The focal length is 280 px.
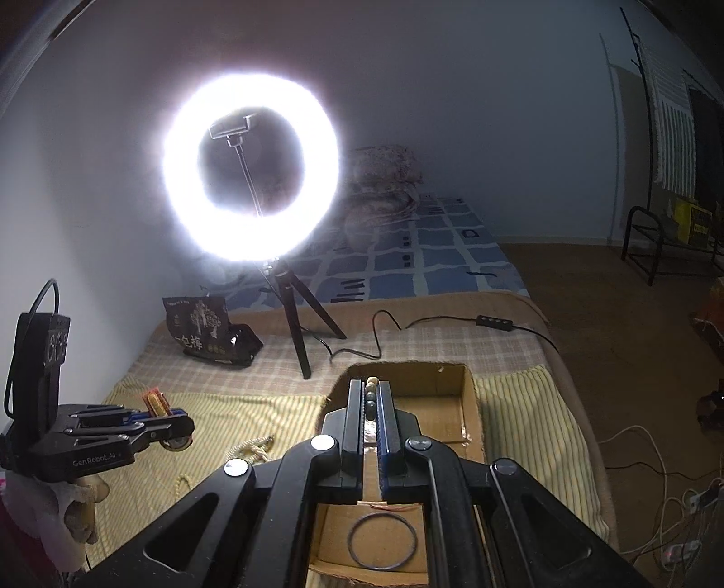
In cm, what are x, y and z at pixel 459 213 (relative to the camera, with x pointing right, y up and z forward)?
(42.6, 45.2, 114.0)

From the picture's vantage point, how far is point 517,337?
433 mm

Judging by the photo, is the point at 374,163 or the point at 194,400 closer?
the point at 194,400

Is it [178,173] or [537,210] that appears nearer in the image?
[178,173]

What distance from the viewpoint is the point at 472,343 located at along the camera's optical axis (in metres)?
0.450

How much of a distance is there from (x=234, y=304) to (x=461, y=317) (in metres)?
0.625

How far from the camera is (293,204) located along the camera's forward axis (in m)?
0.343

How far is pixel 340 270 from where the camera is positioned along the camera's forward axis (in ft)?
2.696

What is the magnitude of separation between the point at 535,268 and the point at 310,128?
1382 millimetres

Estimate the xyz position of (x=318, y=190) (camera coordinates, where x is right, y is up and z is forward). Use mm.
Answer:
(-58, 159, 329)

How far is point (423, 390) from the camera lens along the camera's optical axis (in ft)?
1.209

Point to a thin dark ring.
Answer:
(383,541)

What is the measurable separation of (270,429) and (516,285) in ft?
1.957

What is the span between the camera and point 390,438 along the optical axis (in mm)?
80

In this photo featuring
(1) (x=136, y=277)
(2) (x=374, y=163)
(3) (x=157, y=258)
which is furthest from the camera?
(2) (x=374, y=163)

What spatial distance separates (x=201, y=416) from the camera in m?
0.401

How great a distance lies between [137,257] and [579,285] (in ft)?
5.901

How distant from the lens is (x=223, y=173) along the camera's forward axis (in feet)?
1.079
